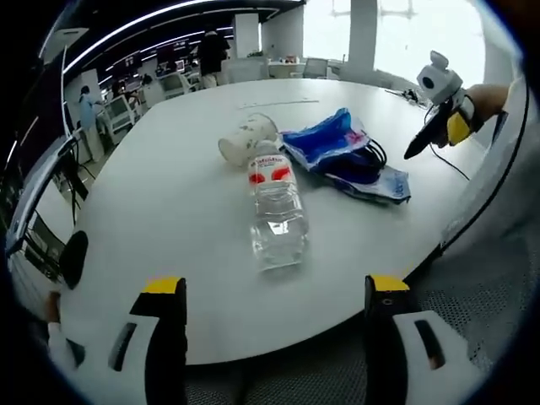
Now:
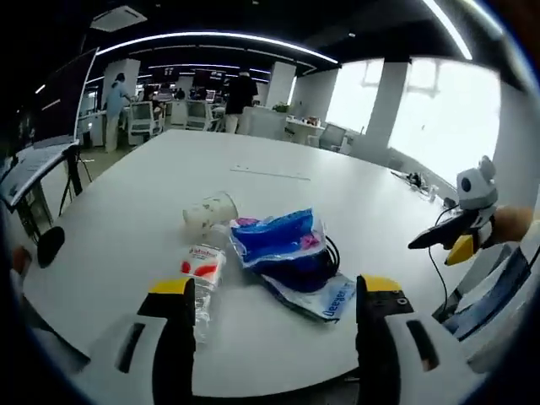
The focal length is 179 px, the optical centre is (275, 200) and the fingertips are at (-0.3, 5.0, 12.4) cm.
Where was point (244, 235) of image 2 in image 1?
[296, 139]
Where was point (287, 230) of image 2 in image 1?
[331, 130]
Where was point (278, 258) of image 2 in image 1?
[337, 153]
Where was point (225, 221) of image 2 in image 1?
[269, 136]
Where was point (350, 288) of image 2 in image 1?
[401, 175]
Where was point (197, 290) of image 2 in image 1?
[283, 194]
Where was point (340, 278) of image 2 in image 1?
[388, 170]
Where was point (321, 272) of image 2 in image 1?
[373, 163]
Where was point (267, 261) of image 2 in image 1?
[328, 158]
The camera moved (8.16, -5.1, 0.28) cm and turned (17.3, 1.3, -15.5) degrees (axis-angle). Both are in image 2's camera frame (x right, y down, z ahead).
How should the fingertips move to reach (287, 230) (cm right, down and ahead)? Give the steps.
In image 1: (331, 130)
Lens distortion: too large to triangulate
Estimated depth ≈ 26.8 cm
Right of the camera = (x − centre x) × depth / focal length = (287 − 275) × 26.8 / 179 = 1.8 cm
Down from the camera = (y − centre y) × depth / focal length = (230 − 200) × 26.8 / 179 = 4.5 cm
Offset = (right, down, depth) − fingertips = (1.8, 4.5, 26.8) − (-0.3, 5.0, 12.4) = (2.1, -0.5, 14.4) cm
If I closed now, would that point be between the fingertips? no
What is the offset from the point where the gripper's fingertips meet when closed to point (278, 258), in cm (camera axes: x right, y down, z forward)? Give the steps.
In image 1: (337, 153)
Lens distortion: too large to triangulate
Estimated depth ≈ 24.1 cm
Right of the camera ≈ 0.4 cm
Down from the camera ≈ 8.1 cm
Offset = (right, down, depth) − fingertips = (0.4, 8.1, 24.1) − (-0.3, 5.0, 12.4) = (0.7, 3.1, 11.7) cm
If I closed now, would that point be between the fingertips? no
